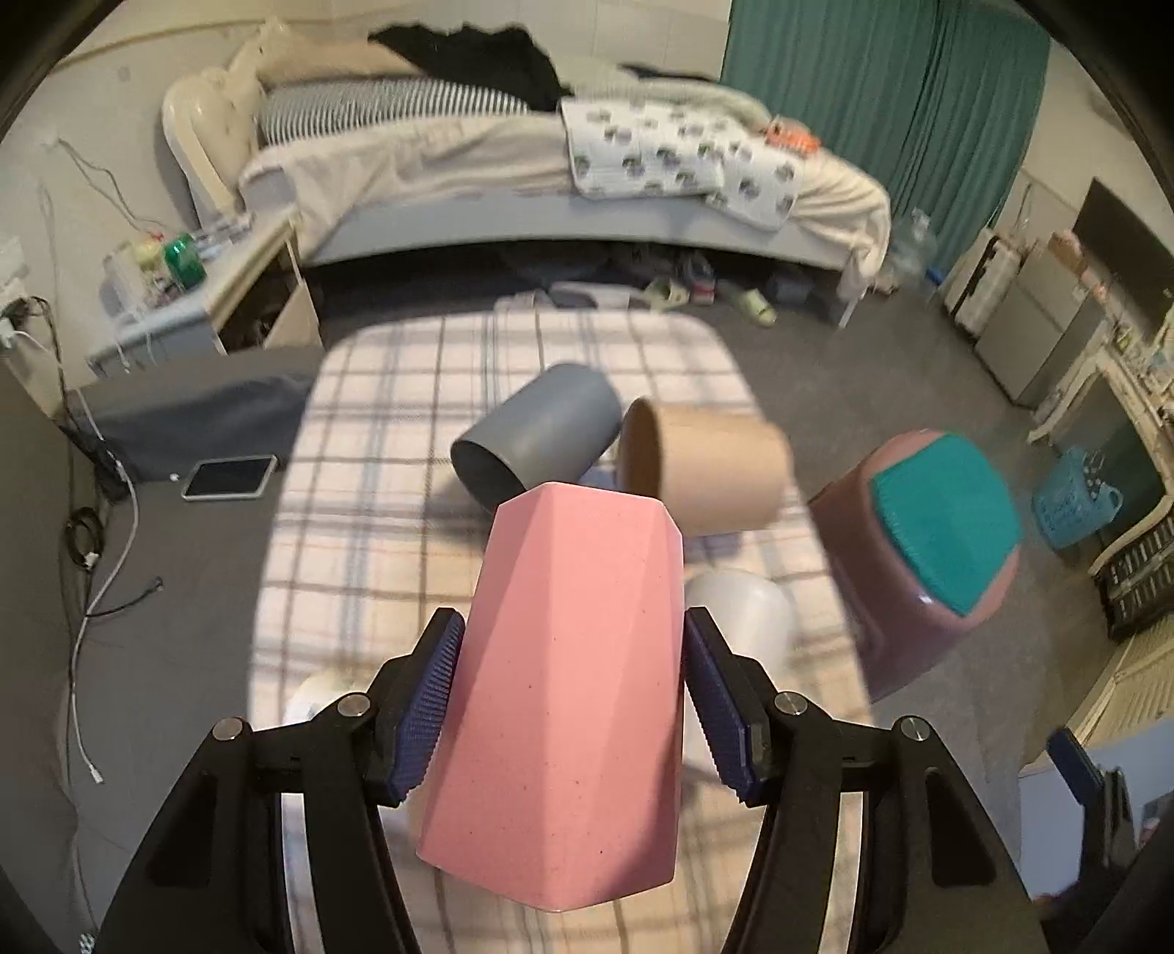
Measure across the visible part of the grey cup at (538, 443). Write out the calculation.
Real size ~ 11.7 cm
Edges: (471, 496), (613, 387)
Apparent size = sqrt((613 - 471)**2 + (496 - 387)**2) = 179 px
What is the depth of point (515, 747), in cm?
8.5
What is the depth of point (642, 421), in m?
0.269
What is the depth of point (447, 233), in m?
0.999
